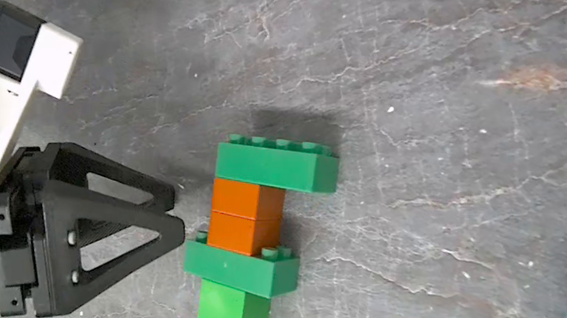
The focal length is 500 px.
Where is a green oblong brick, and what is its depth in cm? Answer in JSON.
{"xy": [265, 277], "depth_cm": 27.3}
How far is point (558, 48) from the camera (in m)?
0.22
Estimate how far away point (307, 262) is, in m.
0.29
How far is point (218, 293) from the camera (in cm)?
29.6
